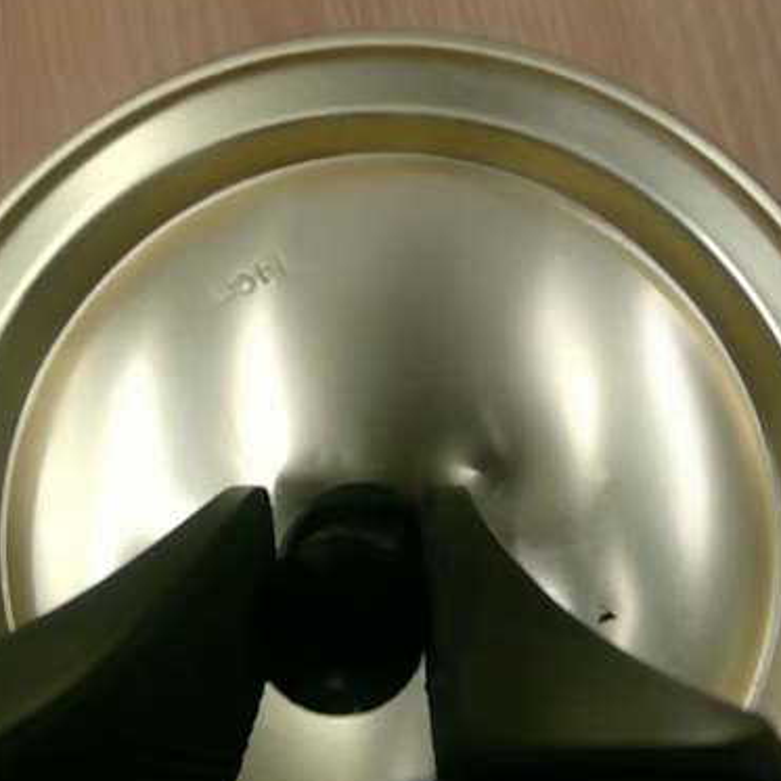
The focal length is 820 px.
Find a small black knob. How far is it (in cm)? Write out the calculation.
Position in the image: (348, 635)
Opposite edges: (345, 486), (345, 715)
Apparent size = 715 - 486 = 229 px
Actual size: about 3.3 cm
Depth = focal length * actual size / apparent size = 820 * 3.3 / 229 = 11.8 cm
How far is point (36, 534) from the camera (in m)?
0.148
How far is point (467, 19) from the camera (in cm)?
26.1
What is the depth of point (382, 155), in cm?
14.8
